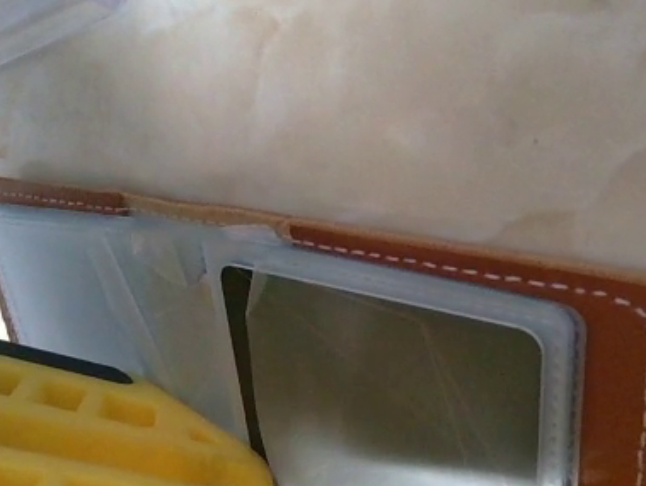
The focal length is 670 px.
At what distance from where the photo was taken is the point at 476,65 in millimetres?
79

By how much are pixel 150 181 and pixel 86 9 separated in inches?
1.23

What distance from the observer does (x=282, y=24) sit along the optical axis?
0.317ft

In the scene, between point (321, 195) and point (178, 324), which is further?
point (178, 324)

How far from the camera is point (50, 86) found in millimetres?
141

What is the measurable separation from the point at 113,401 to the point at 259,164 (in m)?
0.053

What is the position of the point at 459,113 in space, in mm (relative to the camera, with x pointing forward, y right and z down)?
(82, 17, -16)

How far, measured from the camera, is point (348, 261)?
9.7 cm

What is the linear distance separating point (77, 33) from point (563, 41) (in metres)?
0.092

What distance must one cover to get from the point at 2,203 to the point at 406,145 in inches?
4.33

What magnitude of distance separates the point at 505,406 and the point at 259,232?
0.048 metres

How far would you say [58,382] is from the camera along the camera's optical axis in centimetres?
12.4

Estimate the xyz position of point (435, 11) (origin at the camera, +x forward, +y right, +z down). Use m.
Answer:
(0.080, 0.013, -0.027)

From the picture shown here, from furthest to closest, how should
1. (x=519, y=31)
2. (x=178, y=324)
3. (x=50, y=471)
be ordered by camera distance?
(x=178, y=324), (x=50, y=471), (x=519, y=31)

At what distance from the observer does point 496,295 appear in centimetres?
8.2

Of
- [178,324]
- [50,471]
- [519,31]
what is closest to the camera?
[519,31]

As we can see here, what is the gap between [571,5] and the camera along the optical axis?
7.0 centimetres

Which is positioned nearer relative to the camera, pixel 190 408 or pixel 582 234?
pixel 582 234

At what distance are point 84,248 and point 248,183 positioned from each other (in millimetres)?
44

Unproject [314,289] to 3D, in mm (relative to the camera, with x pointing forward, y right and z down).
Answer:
(98, -1, 7)

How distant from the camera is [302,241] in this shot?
0.340 feet

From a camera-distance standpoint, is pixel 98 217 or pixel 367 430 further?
pixel 98 217

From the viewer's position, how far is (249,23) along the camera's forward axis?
0.330 feet
